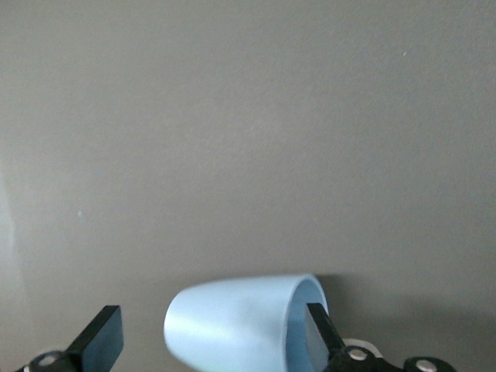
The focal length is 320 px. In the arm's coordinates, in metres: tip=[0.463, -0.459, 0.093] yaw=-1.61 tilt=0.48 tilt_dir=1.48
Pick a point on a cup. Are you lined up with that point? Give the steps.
Cup: at (232, 334)
Going straight down, the gripper lands at: (249, 299)
Error right in the image ≈ -0.005 m
Error up in the image ≈ -0.018 m
Image right, in the arm's axes = (cos(yaw), sin(yaw)) = (cos(-1.61), sin(-1.61)) = (-0.039, -0.999)
Image up, in the arm's axes = (-sin(yaw), cos(yaw)) = (0.999, -0.039)
Move = error right × image right + error up × image up = -0.005 × (-0.039, -0.999) + (-0.018) × (0.999, -0.039) = (-0.018, 0.006) m
Goal = tip + move = (0.463, -0.459) + (-0.018, 0.006) = (0.445, -0.453) m
Length of the move = √((-0.018)² + 0.006²) = 0.019 m
Lined up (within 0.02 m)? 0.019 < 0.02, so yes
